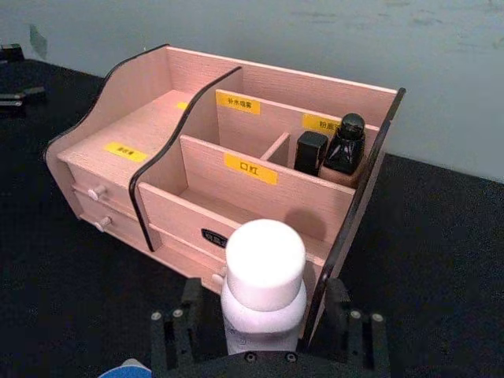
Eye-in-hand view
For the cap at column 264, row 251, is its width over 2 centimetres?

yes

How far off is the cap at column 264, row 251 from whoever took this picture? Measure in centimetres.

Approximately 13.2 centimetres.

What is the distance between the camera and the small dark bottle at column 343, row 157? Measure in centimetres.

Approximately 22.8 centimetres.

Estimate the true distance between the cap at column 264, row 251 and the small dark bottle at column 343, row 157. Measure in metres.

About 0.125 metres.

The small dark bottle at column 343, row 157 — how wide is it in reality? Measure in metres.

About 0.023 metres across.

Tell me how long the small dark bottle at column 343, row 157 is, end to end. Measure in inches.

It comes to about 1.7 inches.

